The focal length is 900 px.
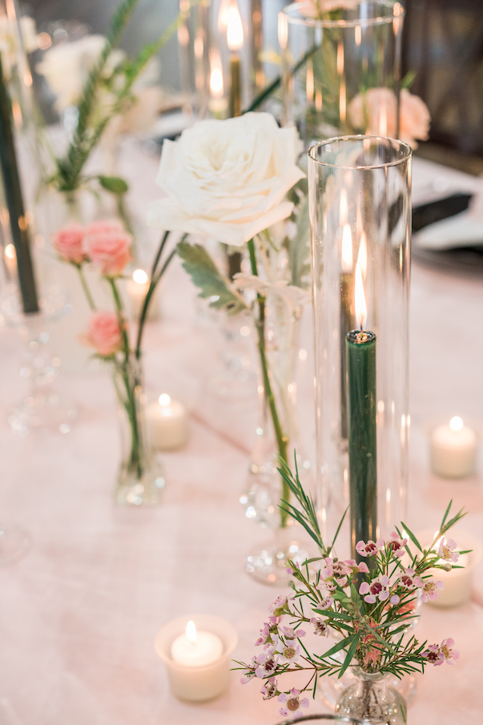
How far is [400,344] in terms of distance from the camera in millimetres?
664

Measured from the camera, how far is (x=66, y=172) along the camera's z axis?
1.21 meters

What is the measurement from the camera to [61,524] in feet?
3.21

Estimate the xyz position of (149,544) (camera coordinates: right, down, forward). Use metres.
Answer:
(-0.10, 0.19, 0.94)

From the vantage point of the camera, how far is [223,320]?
1282mm

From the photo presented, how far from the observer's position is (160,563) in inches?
35.7

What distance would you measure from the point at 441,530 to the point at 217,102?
82 centimetres

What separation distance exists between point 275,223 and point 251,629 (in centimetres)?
36

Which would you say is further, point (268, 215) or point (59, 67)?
point (59, 67)

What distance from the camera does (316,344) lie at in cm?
67

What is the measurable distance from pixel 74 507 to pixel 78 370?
307 mm

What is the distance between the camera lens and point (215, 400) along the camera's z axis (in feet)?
3.89

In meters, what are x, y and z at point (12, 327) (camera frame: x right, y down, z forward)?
(-0.32, -0.05, 1.28)

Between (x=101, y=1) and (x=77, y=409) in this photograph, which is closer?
(x=77, y=409)

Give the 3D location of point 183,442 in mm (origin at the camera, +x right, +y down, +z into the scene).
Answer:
(-71, 97, 1099)

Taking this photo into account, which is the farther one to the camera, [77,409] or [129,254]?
[77,409]

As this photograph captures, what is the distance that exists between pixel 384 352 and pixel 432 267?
78 centimetres

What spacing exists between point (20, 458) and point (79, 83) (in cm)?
69

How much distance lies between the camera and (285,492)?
85cm

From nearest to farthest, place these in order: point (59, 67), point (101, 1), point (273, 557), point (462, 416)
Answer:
point (273, 557)
point (462, 416)
point (59, 67)
point (101, 1)

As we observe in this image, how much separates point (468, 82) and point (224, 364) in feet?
5.70

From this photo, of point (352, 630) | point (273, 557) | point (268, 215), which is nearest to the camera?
point (352, 630)

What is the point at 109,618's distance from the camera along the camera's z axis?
84 cm
